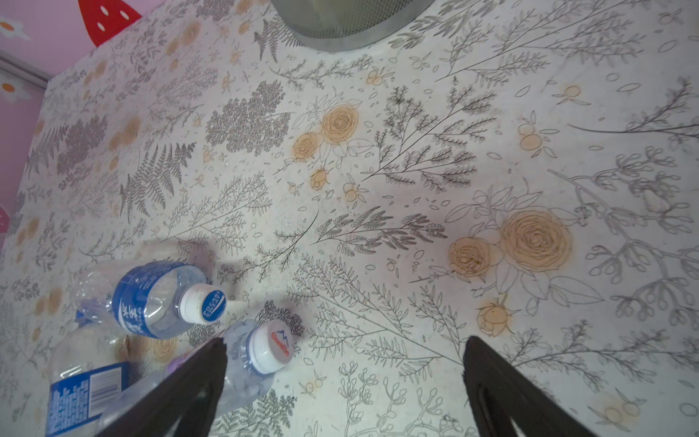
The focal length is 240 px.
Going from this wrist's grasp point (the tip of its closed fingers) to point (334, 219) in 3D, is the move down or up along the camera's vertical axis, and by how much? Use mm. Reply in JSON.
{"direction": "up", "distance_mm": 46}

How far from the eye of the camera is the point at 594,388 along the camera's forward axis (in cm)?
13.9

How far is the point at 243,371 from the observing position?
0.589ft

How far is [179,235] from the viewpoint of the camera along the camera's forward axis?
0.297 metres

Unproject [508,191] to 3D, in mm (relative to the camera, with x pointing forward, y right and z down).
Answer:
(175, 117, -16)

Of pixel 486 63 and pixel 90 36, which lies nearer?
pixel 486 63

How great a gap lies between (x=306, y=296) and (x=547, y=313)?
173mm

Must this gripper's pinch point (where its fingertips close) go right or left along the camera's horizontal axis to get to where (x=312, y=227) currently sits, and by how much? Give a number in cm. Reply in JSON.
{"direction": "left", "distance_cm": 3.2}

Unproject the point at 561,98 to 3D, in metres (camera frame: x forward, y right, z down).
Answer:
(0.175, 0.155, -0.078)

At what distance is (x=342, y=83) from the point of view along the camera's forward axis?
0.253 meters

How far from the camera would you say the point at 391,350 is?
182 mm

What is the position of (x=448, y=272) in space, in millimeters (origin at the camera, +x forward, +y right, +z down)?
(179, 75, 40)

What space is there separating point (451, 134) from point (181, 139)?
0.343 meters

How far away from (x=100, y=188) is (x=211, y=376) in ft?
1.538

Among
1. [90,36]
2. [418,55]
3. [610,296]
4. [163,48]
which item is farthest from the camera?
[90,36]

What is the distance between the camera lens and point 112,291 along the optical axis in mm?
225

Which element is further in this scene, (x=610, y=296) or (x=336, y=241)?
(x=336, y=241)

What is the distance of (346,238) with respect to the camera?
21.4 centimetres

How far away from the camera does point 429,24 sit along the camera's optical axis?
0.229 m

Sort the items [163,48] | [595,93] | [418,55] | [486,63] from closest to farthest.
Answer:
[595,93] → [486,63] → [418,55] → [163,48]

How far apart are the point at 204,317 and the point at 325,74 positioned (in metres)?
0.248

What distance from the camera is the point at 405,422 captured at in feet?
0.556

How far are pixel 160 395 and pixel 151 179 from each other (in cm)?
36.6

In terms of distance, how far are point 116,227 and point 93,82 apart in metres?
0.341

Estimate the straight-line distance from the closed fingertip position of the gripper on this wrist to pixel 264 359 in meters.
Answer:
0.109

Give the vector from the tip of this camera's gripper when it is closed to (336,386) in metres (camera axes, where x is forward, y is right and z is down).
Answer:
(0.097, -0.007, 0.075)

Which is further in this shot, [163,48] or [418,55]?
[163,48]
